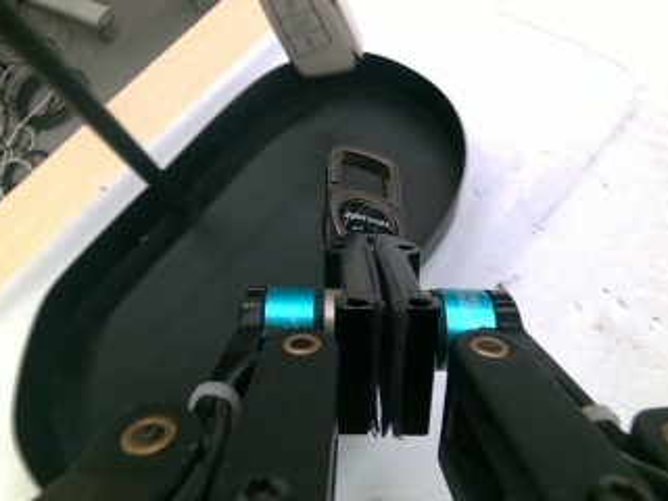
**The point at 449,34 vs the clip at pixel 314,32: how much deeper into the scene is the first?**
99 mm

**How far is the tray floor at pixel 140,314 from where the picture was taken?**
271 mm

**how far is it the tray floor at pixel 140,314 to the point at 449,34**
277 mm

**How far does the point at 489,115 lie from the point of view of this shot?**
288 mm

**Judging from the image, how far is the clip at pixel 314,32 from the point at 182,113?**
171 mm

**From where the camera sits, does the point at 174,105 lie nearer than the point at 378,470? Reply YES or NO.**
NO

